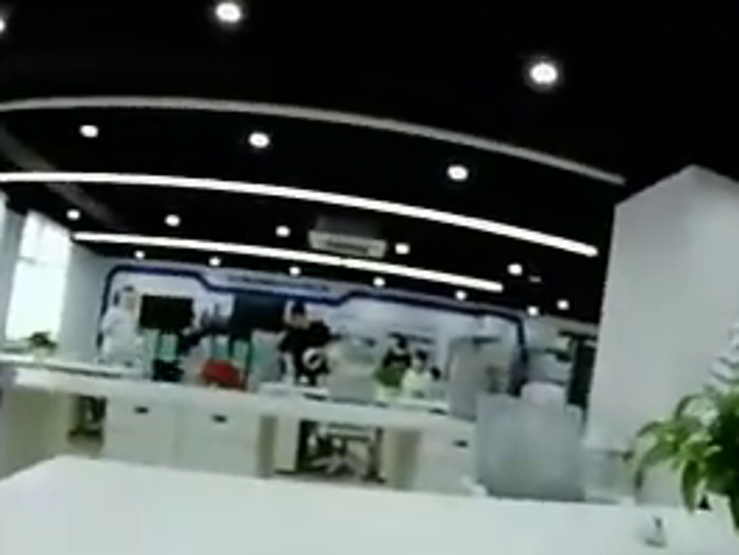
Of the point at x=464, y=327 and the point at x=29, y=442, is the latter farther from the camera? Write 1 for yes and 0 for no. -> 0
Quick one: depth of the point at x=59, y=171 (feet)? Just the number. -> 16.6
Where along the depth axis is the point at x=29, y=414, counting from the camera (feet)? Just the number. -> 9.9
